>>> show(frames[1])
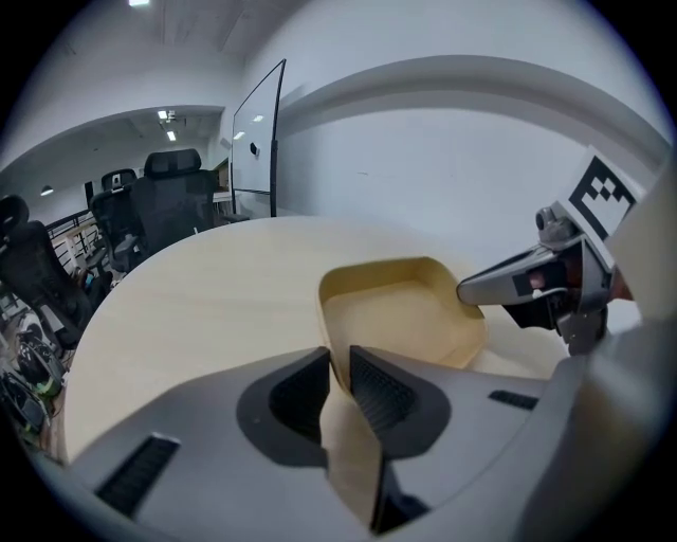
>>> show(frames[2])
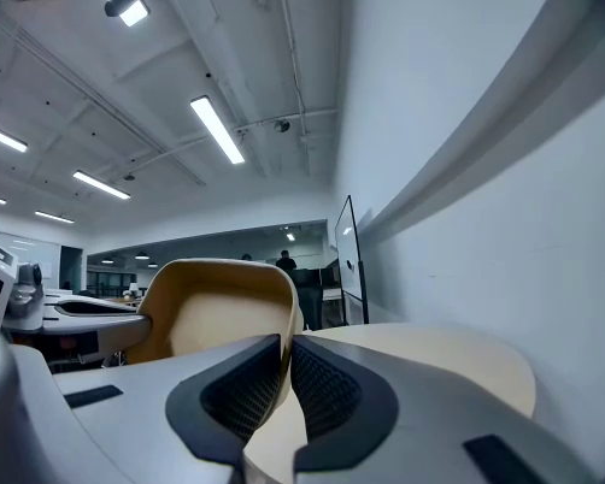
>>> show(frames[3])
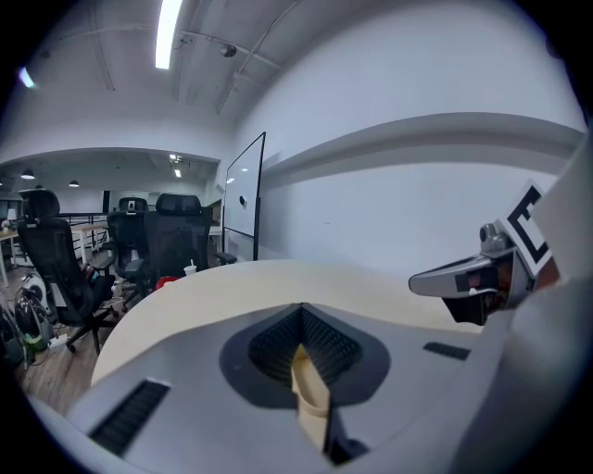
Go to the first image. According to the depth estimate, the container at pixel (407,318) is 16.0 cm from the camera.
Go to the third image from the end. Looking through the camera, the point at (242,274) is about 26.1 cm away.
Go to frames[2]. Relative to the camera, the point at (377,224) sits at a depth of 170.6 cm.
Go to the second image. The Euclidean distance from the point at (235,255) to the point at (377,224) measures 506.7 cm.
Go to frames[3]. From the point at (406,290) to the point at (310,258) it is 70.7 cm.
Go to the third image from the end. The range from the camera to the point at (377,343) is 14.4 cm.
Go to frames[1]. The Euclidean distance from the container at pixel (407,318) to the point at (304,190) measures 128.6 cm.
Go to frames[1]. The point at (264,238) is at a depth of 43.1 cm.
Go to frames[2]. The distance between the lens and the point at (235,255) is 576.5 cm.
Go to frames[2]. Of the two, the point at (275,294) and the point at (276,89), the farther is the point at (276,89).
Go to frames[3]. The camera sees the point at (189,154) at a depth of 203.4 cm.
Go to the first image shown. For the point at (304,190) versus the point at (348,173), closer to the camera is the point at (348,173).
